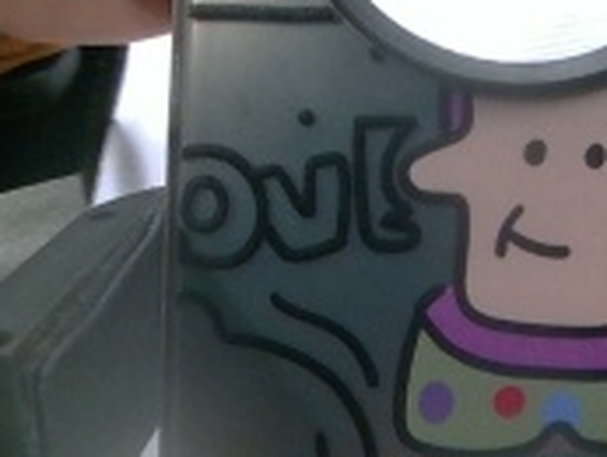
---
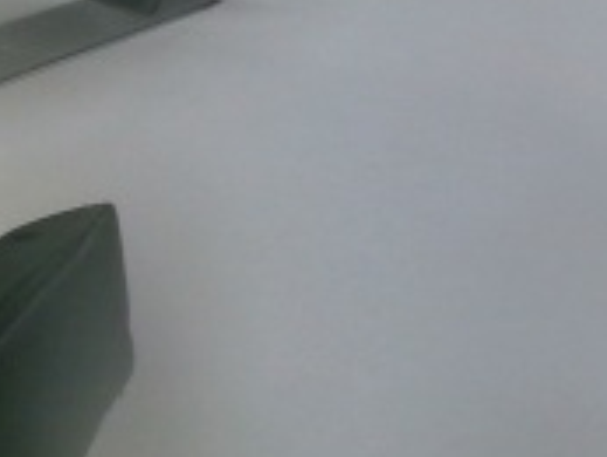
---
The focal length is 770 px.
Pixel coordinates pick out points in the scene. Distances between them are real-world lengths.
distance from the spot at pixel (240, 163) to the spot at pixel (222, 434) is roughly 14.0 cm
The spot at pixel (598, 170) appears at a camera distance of 26.6 cm.
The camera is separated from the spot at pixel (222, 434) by 20.2 cm.
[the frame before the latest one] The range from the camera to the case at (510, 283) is 7.3 cm.
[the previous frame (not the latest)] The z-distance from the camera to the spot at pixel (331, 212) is 7.6 cm.
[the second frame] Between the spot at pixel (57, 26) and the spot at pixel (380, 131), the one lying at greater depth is the spot at pixel (57, 26).
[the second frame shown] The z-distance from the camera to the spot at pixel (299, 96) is 36.3 cm.
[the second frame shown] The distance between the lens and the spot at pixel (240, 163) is 31.7 cm.
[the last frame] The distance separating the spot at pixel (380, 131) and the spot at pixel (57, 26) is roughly 20.8 cm.
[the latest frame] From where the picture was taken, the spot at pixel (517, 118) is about 31.0 cm away.
